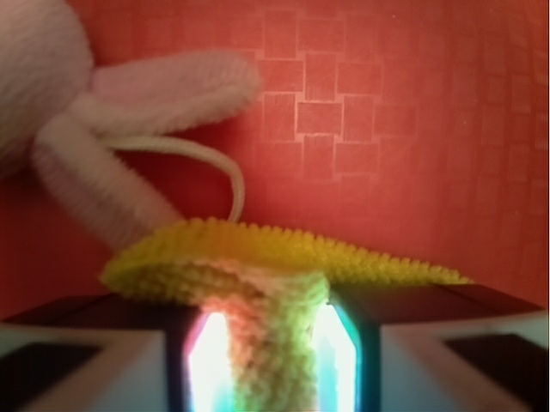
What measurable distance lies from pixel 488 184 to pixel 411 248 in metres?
0.026

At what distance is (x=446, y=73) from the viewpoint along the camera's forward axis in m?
0.061

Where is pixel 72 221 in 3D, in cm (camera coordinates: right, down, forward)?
(-4.3, 0.3, 6.2)

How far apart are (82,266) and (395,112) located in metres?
0.080

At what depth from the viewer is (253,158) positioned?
2.43 inches

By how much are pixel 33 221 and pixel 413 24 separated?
0.097 metres

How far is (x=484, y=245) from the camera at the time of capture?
0.227ft

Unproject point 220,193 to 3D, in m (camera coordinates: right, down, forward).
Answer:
(-0.009, -0.004, 0.062)

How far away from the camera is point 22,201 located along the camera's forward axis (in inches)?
2.41

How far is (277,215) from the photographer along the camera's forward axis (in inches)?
2.52

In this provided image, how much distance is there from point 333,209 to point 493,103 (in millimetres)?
47

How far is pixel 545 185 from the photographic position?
2.67 inches

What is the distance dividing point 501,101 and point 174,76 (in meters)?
0.075

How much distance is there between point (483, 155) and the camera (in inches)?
2.56

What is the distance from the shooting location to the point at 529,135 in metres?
0.065

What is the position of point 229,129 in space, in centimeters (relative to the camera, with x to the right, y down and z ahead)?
(-0.7, -1.7, 6.0)

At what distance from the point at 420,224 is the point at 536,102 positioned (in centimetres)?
4.5

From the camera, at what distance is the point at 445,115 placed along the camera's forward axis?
0.063 metres
